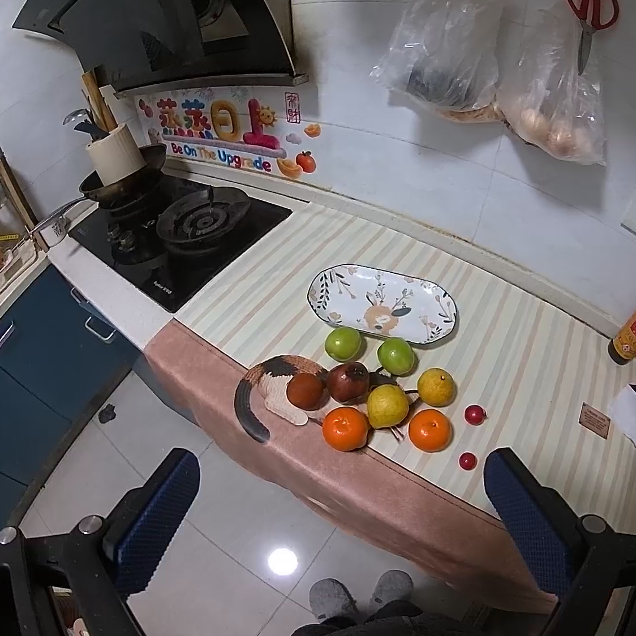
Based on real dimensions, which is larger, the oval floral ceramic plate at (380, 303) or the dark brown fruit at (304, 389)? oval floral ceramic plate
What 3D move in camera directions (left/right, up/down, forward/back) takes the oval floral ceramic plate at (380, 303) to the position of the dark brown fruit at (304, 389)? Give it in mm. left by 128, down by 146, back by 143
